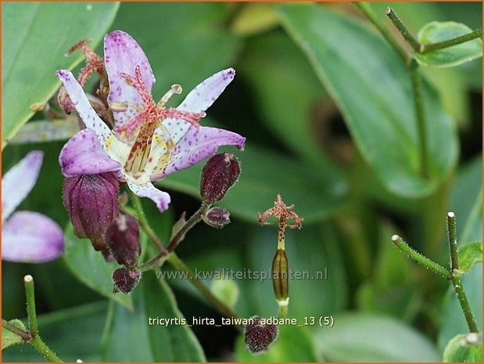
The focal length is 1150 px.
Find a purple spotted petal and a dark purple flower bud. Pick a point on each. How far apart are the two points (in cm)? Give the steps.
Purple spotted petal: pixel (126, 63), depth ~ 23.2 cm
Dark purple flower bud: pixel (91, 205), depth ~ 21.5 cm
Gap across the image ~ 2.9 cm
Depth gap = 23.2 - 21.5 = 1.7 cm
Total distance = sqrt(gap across the image**2 + depth gap**2) = sqrt(2.9**2 + 1.7**2) = 3.4 cm
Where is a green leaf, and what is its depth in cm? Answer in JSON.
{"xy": [374, 98], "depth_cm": 30.9}
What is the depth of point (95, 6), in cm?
27.2
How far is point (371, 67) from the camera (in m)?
0.314
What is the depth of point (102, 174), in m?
0.216
